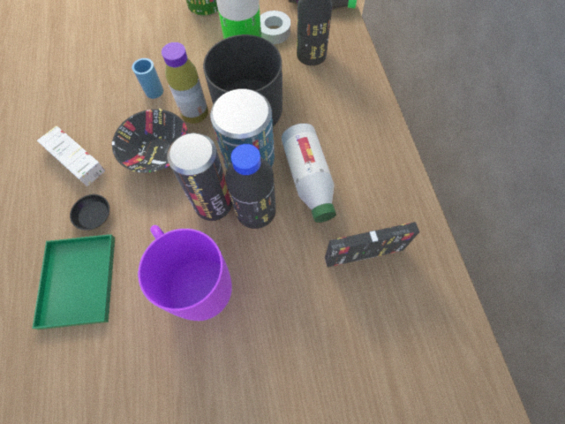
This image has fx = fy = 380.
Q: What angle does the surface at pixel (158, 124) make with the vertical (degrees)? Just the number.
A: 42
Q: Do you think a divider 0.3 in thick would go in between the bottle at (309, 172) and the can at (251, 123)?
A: yes
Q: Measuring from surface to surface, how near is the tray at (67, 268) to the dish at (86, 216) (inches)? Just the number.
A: 0.4
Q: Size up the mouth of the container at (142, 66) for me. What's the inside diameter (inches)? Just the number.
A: 1.0
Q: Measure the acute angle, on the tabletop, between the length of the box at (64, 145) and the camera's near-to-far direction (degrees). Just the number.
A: 48
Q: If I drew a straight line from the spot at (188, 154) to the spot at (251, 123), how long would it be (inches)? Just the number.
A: 3.5
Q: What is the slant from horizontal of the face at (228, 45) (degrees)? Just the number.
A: 90
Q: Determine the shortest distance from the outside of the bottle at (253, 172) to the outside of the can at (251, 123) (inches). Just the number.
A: 0.7
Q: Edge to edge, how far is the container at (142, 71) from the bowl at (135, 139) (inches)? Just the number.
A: 2.0
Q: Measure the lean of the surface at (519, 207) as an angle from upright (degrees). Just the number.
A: 0
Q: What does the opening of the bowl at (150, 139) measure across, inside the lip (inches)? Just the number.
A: 3.9
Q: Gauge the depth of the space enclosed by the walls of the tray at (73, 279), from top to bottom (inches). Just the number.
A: 0.4
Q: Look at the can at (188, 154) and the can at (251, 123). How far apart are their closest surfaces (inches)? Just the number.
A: 0.9
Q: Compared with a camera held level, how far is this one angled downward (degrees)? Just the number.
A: 66
